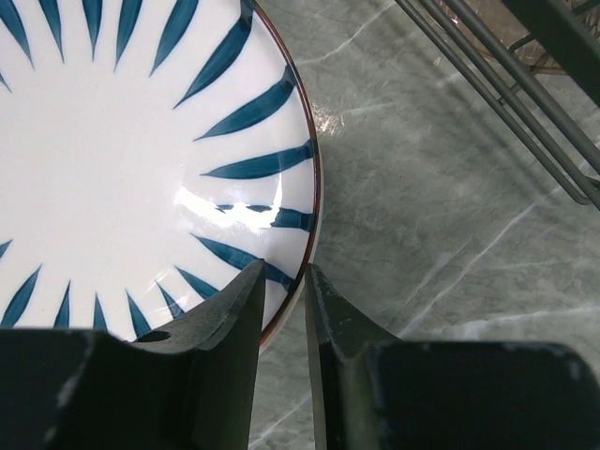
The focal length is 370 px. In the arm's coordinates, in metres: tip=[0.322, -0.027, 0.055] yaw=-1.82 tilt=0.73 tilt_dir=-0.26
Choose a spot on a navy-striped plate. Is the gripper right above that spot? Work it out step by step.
Navy-striped plate: pixel (159, 154)
Where the gripper would land: (284, 266)
Offset right in the image ≈ -0.056 m
Offset up in the image ≈ 0.047 m
Image right, in the arm's axes = (cos(yaw), sin(yaw)) = (cos(-1.82), sin(-1.82)) = (-0.247, -0.969)
Image up, in the arm's axes = (-sin(yaw), cos(yaw)) = (0.969, -0.247)
Move = offset right × image right + offset up × image up = -0.056 × (-0.247, -0.969) + 0.047 × (0.969, -0.247) = (0.059, 0.043) m
Target = tip + move = (0.322, -0.027) + (0.059, 0.043) = (0.381, 0.016) m
Distance to move = √(0.059² + 0.043²) = 0.073 m
Lined up (within 0.02 m)? 0.073 ≥ 0.02, so no
